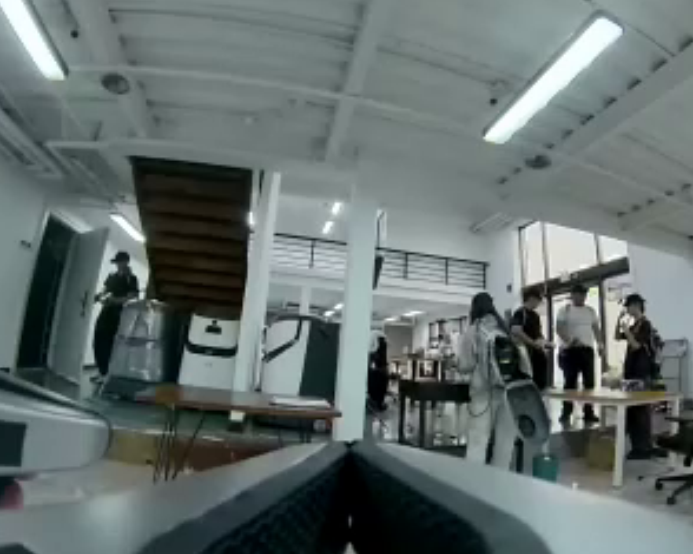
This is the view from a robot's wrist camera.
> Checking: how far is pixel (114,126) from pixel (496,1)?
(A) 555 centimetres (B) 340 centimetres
B
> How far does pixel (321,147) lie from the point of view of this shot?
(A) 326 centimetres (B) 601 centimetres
A
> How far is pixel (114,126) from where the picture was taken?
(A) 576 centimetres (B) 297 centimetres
B
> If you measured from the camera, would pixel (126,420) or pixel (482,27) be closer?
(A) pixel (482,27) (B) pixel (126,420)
A
